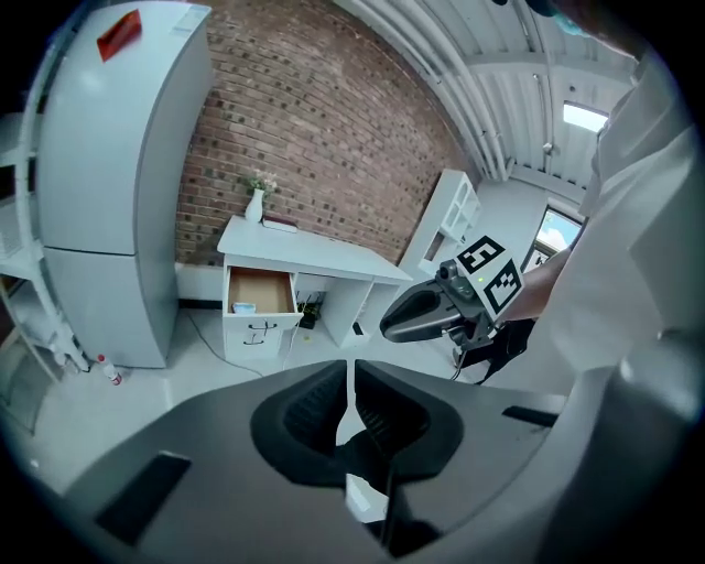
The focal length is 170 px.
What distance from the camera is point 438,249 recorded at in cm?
255.9

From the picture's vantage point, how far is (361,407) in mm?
91

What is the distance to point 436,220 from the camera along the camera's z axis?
180.3cm

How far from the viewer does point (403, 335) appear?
0.21m

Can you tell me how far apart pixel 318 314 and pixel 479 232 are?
3.00 m

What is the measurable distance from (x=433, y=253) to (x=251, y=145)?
2689 mm

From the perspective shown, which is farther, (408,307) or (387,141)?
(387,141)

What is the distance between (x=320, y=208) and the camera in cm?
131.0

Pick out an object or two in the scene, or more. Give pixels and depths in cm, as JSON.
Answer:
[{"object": "drawer", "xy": [259, 290], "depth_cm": 80.4}]

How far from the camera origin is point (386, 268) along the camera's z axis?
1347 millimetres

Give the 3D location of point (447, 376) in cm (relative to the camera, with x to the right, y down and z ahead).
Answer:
(107.8, 109.2, 160.5)

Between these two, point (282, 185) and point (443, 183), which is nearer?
point (282, 185)

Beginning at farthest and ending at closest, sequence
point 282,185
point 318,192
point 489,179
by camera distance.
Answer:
point 489,179 > point 318,192 > point 282,185

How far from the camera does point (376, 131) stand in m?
1.15

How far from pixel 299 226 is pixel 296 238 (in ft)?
0.89

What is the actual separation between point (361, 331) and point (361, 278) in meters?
0.76

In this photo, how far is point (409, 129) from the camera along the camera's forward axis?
126.9 cm

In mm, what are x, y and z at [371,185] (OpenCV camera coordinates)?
(174, -892, 1436)
